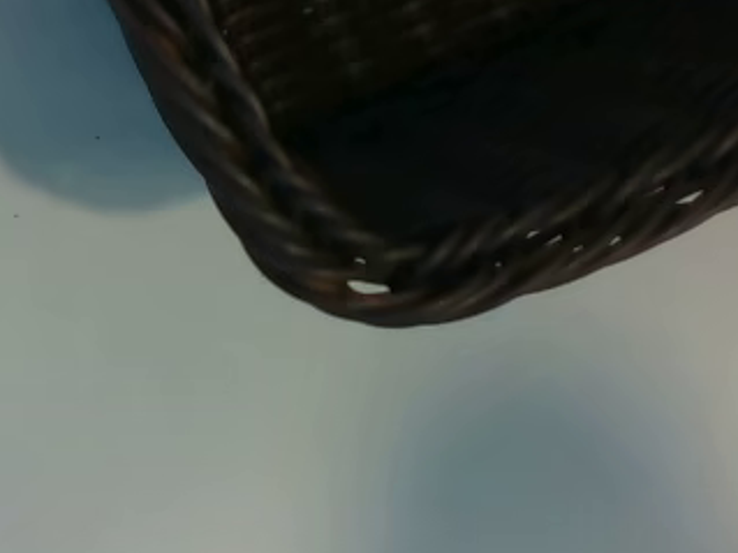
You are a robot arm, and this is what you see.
Of the spot at (491, 204) and the spot at (711, 512), the one nearer the lens is the spot at (491, 204).
Of the spot at (519, 269) and the spot at (163, 308), the one farther from the camera is the spot at (163, 308).
Between the spot at (614, 186) and the spot at (35, 181), the object deeper in the scene is the spot at (35, 181).
